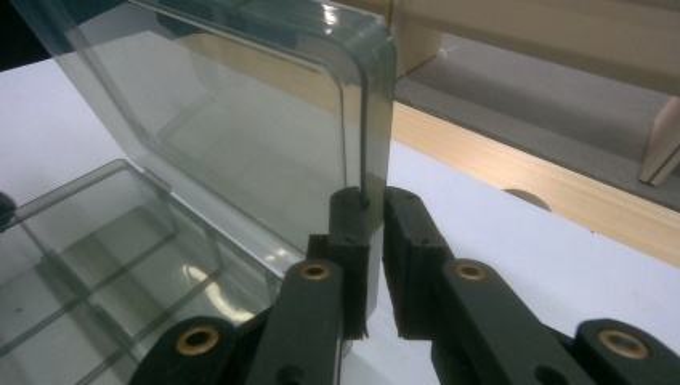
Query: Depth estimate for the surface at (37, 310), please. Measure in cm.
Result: 19.8 cm
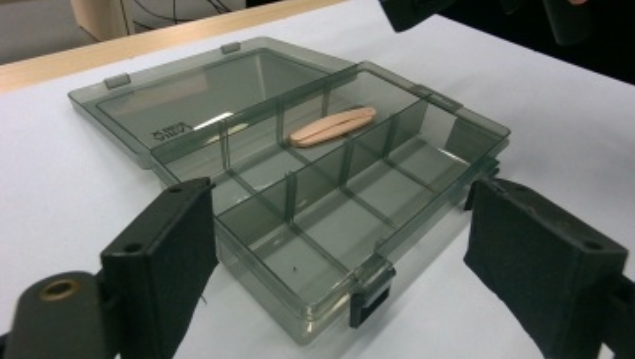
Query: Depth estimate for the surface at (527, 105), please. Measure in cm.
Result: 36.8 cm
